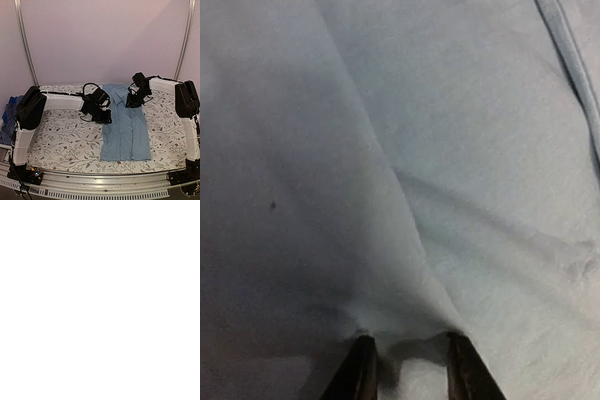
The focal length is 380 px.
> In this wrist-cam shot, should you move up or down to point straight at the shirt @ 504,121?
up
> How far is it, along the gripper's heading, from the fingertips to the shirt @ 504,121? Roughly is fine.
around 48mm
> what sideways move puts the gripper in line with the shirt @ 504,121? Roughly is fine.
right 29mm
